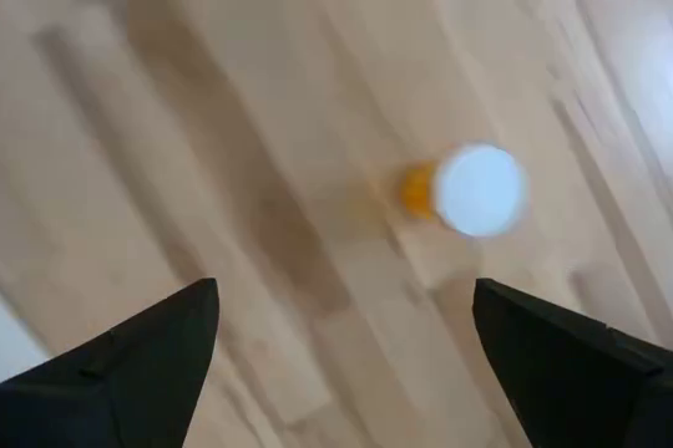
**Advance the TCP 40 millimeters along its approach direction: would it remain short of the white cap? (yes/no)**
yes

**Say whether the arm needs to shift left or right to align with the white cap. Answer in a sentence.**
To line up with the white cap, the gripper must shift right.

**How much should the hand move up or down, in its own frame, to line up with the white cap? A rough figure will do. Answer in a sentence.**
In end-effector coordinates, the vertical delta from the gripper's pointing axis to the white cap is 8 millimeters up.

